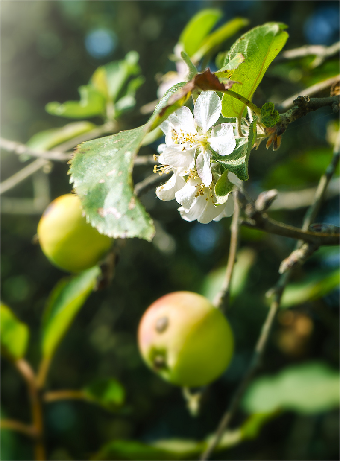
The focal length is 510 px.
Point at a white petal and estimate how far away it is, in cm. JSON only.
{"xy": [207, 109], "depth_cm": 21.3}
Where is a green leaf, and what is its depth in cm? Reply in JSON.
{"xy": [111, 185], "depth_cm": 19.0}
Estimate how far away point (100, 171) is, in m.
0.197
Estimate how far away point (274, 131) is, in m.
0.211
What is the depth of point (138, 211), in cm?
18.4
